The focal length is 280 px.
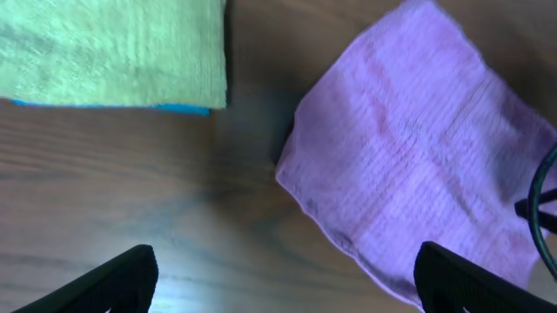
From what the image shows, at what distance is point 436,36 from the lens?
1.024 feet

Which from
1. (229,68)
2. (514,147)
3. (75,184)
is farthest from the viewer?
(514,147)

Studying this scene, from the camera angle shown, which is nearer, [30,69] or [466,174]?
[30,69]

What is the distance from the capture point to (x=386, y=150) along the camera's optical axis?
28.9 cm

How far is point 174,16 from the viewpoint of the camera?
206 mm

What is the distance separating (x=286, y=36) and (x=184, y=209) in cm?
19.4

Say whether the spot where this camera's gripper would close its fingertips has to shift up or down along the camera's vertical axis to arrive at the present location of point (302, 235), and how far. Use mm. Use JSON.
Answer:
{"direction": "down", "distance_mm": 38}

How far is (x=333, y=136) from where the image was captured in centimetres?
28.0

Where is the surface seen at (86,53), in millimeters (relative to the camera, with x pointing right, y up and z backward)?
(-136, 73, -196)

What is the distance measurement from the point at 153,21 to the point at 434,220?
1.025ft

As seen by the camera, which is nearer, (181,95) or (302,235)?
(181,95)

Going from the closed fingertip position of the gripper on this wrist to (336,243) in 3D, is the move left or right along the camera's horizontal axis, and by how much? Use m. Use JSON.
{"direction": "right", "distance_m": 0.052}

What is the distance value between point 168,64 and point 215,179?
0.101m

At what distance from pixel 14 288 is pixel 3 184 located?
0.077 m

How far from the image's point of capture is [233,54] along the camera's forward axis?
10.61 inches

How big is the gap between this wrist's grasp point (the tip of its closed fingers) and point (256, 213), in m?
0.160

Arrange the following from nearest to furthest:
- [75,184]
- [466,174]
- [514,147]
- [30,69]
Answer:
[30,69] < [75,184] < [466,174] < [514,147]

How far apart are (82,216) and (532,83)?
50.9 centimetres

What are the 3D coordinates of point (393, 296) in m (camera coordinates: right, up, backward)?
(0.109, -0.134, -0.269)

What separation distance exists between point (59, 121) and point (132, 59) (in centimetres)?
8.6

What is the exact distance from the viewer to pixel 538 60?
0.358m

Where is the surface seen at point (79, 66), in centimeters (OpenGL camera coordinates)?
(-13.8, 6.2, -19.2)

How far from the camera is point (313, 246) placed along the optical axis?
10.23 inches

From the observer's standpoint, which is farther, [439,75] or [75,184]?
[439,75]

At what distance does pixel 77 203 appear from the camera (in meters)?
0.223

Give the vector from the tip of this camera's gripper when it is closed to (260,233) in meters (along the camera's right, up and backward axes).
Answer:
(-0.017, -0.034, -0.156)

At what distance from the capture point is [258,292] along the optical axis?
0.243 meters
